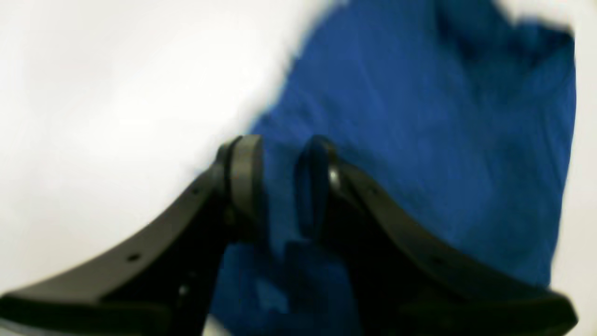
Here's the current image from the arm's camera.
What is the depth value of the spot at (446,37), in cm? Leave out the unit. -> 14.9
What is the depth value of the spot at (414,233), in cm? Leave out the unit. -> 6.4
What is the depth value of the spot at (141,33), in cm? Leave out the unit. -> 13.7
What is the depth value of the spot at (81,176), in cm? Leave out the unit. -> 14.1
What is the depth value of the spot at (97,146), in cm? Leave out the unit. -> 14.1
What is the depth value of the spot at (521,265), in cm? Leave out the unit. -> 15.5
